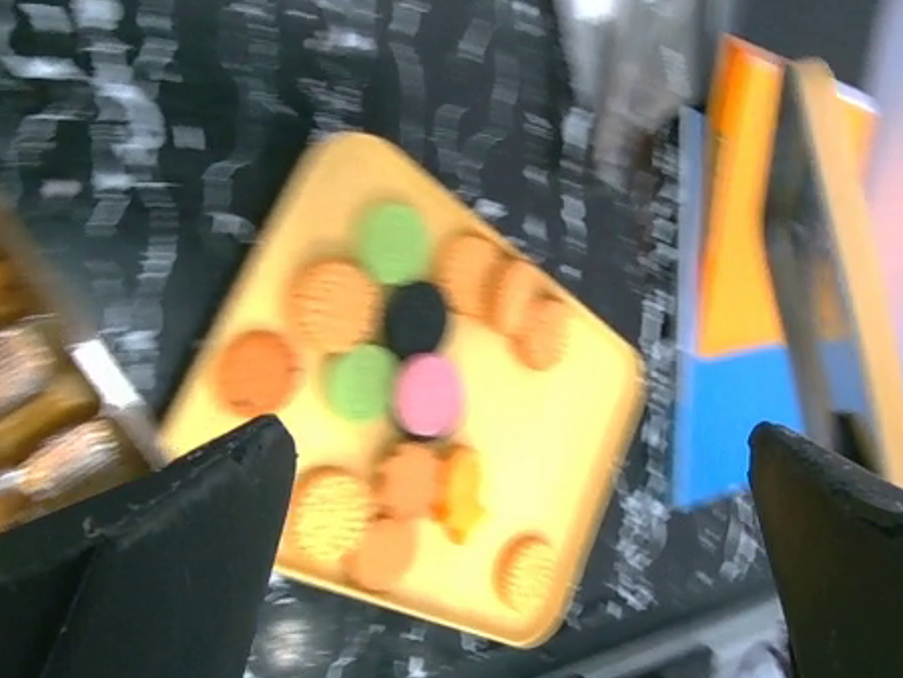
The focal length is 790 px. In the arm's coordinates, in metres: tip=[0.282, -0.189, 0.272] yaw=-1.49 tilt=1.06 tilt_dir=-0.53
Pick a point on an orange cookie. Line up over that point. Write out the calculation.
Orange cookie: at (257, 370)
Where the gripper would land: (88, 339)
Gap right in the picture ~ 0.072 m
Gap up in the picture ~ -0.018 m
Picture right, in the arm's axes = (cos(yaw), sin(yaw)) = (cos(-1.49), sin(-1.49)) = (0.081, -0.997)
Picture up, in the arm's axes = (-sin(yaw), cos(yaw)) = (0.997, 0.081)
Move = gap right * picture right + gap up * picture up = 0.072 * (0.081, -0.997) + (-0.018) * (0.997, 0.081) = (-0.012, -0.073) m
Target = tip + move = (0.282, -0.189) + (-0.012, -0.073) = (0.270, -0.262) m
Distance to move = sqrt((-0.012)**2 + (-0.073)**2) = 0.074 m
Lined up before the move (within 0.02 m)? 0.074 >= 0.02, so no
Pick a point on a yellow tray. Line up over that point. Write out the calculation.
Yellow tray: at (546, 432)
Where the gripper would land: (88, 339)
Gap right in the picture ~ 0.280 m
Gap up in the picture ~ -0.077 m
Picture right, in the arm's axes = (cos(yaw), sin(yaw)) = (cos(-1.49), sin(-1.49)) = (0.081, -0.997)
Picture up, in the arm's axes = (-sin(yaw), cos(yaw)) = (0.997, 0.081)
Move = gap right * picture right + gap up * picture up = 0.280 * (0.081, -0.997) + (-0.077) * (0.997, 0.081) = (-0.054, -0.285) m
Target = tip + move = (0.282, -0.189) + (-0.054, -0.285) = (0.228, -0.474) m
Distance to move = sqrt((-0.054)**2 + (-0.285)**2) = 0.290 m
Lined up before the move (within 0.02 m)? 0.290 >= 0.02, so no
